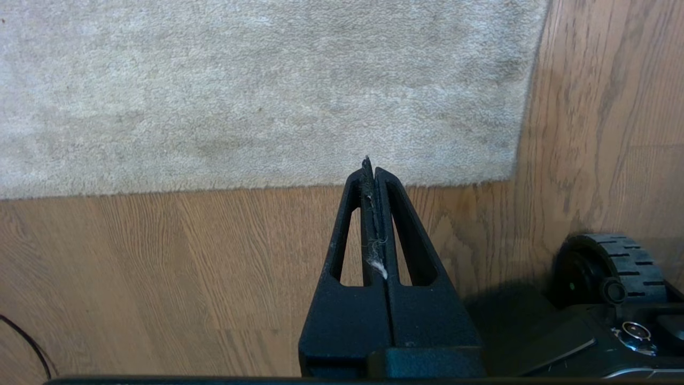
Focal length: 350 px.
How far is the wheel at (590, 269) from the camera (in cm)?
47.6
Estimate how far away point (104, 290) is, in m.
0.61
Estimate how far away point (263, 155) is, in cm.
47.5
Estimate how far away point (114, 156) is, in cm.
48.6
